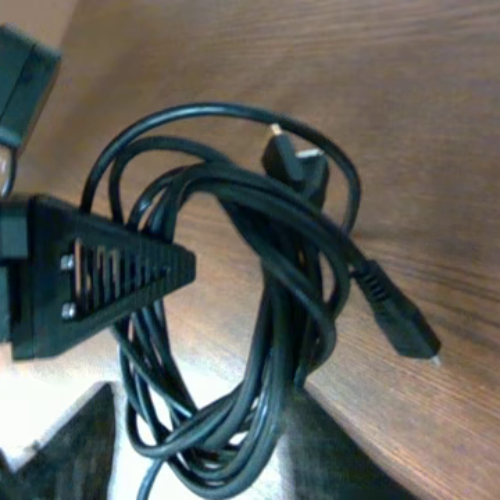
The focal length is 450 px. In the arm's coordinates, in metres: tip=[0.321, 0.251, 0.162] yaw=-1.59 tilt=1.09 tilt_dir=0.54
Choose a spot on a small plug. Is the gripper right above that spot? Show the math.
Small plug: pixel (379, 289)
Where the gripper would land: (469, 435)
Offset right in the image ≈ -0.001 m
Offset up in the image ≈ 0.053 m
Image right, in the arm's axes = (cos(yaw), sin(yaw)) = (cos(-1.59), sin(-1.59)) = (-0.019, -1.000)
Image up, in the arm's axes = (-sin(yaw), cos(yaw)) = (1.000, -0.019)
Move = offset right × image right + offset up × image up = -0.001 × (-0.019, -1.000) + 0.053 × (1.000, -0.019) = (0.053, 0.000) m
New position = tip + move = (0.321, 0.251) + (0.053, 0.000) = (0.374, 0.251) m
Distance to move = √(0.053² + 0.000²) = 0.053 m
Lined up (within 0.02 m)? 0.053 ≥ 0.02, so no
